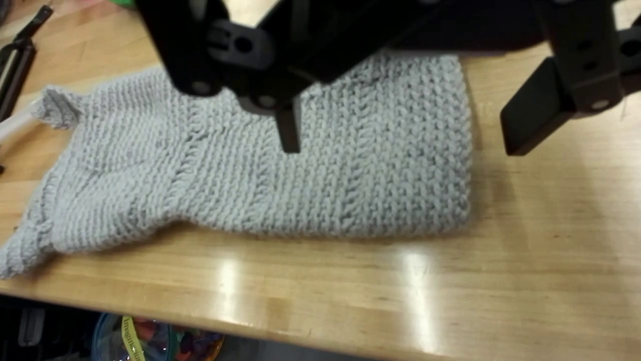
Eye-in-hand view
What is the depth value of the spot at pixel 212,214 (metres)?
0.193 metres.
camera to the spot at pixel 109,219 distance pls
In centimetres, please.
21.6 centimetres.
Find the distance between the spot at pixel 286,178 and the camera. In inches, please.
7.2 inches.
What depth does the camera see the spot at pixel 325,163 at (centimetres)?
17.5 centimetres.
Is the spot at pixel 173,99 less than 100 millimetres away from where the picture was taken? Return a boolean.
False
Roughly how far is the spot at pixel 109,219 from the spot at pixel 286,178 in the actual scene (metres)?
0.115 metres.
